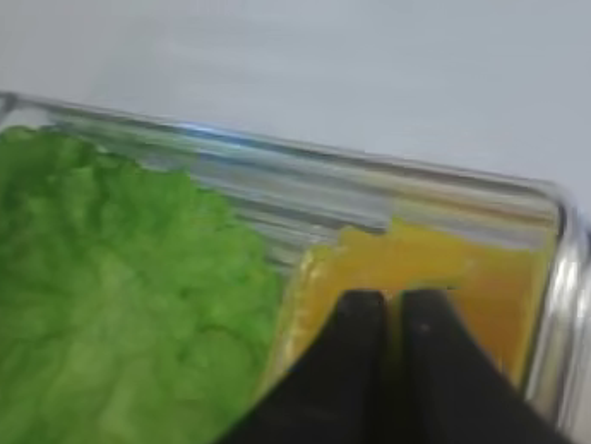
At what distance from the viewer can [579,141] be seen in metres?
0.24

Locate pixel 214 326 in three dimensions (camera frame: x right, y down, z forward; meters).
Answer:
(-0.024, 0.031, 0.258)

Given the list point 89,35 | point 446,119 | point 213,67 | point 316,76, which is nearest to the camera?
point 446,119

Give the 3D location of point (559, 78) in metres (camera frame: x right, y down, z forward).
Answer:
(0.080, -0.044, 0.245)

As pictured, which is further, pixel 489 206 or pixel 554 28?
pixel 554 28

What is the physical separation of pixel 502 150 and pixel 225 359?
0.10 m

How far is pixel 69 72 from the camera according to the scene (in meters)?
0.37

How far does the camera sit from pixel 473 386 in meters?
0.09

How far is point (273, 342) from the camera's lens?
24.7 cm

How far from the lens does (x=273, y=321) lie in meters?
0.25

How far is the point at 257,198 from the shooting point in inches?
10.13

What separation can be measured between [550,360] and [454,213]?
61 mm

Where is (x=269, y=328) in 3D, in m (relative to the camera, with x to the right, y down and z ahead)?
(-0.007, 0.031, 0.250)

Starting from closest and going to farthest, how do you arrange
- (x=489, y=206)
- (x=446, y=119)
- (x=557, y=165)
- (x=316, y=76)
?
(x=489, y=206) → (x=557, y=165) → (x=446, y=119) → (x=316, y=76)

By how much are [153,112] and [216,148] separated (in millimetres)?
100

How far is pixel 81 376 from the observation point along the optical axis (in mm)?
274

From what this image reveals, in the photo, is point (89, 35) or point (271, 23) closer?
point (271, 23)

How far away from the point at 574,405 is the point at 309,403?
15.4cm

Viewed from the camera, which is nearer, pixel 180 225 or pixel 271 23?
pixel 180 225

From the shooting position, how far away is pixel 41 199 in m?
0.28

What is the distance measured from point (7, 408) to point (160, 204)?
78 mm

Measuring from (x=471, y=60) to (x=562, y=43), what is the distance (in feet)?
0.10

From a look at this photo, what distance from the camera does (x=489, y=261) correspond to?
206 mm
